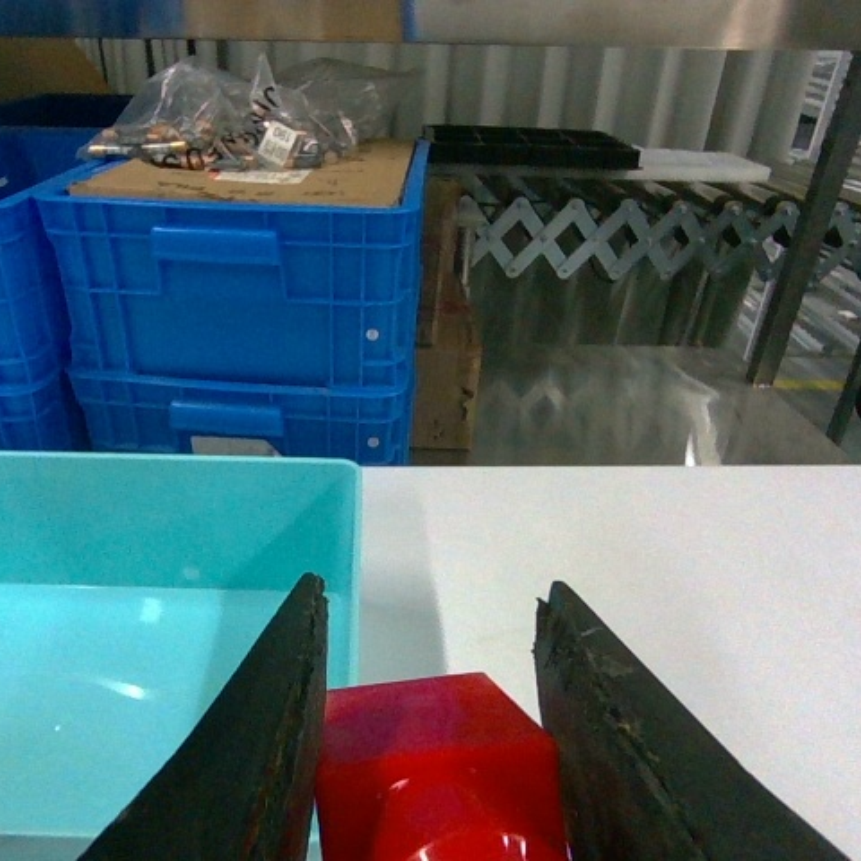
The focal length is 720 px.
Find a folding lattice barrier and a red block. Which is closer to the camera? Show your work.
Folding lattice barrier: at (614, 223), depth ≈ 145.4 cm
Red block: at (438, 770), depth ≈ 8.3 cm
Depths: 8.3 < 145.4
Closer: red block
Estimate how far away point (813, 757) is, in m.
0.39
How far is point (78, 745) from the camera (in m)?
0.37
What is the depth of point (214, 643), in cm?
43.4
